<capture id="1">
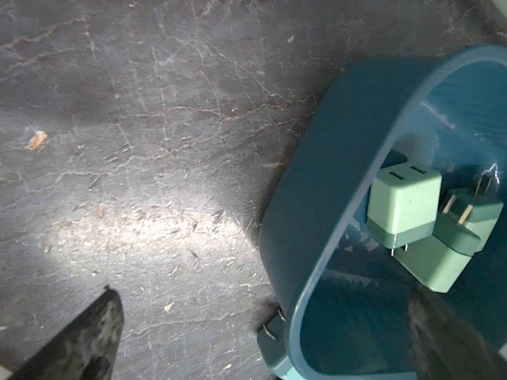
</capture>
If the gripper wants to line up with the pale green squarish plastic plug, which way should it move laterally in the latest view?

right

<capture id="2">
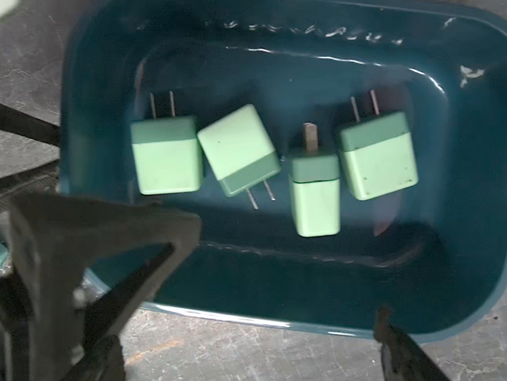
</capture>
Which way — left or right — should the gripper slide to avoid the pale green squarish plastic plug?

right

